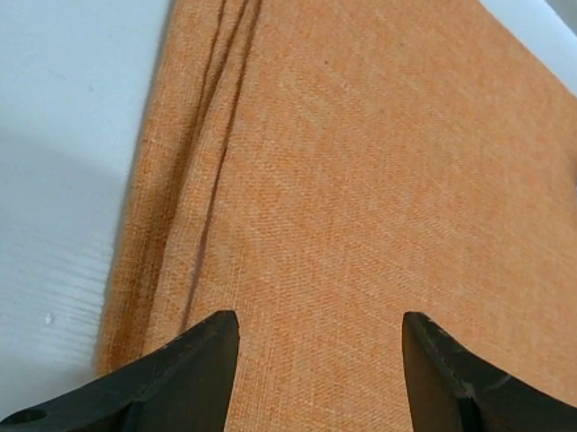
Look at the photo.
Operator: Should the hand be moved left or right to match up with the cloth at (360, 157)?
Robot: Right
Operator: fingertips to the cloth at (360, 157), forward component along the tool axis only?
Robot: 15 cm
